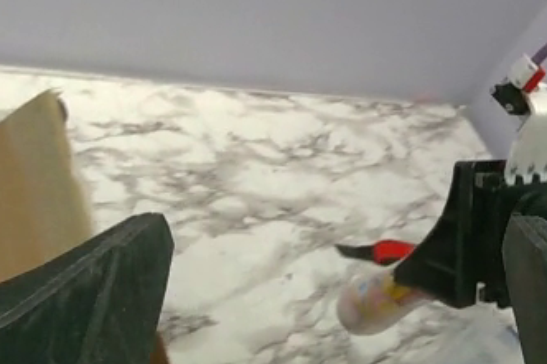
To center on the box located at (10, 208), the arm must translate left.
From the lens, the box located at (10, 208) is about 29.3 centimetres away.
